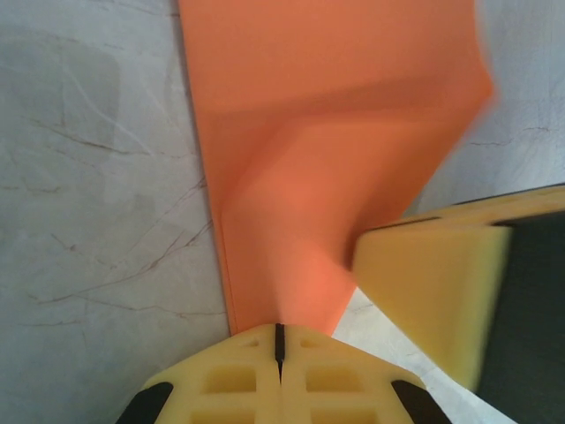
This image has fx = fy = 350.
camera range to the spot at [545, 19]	14 centimetres.
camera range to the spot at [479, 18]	11 centimetres.
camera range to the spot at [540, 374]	6 centimetres.
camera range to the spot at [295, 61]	8 centimetres.
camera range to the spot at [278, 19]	7 centimetres.
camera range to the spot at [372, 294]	9 centimetres.
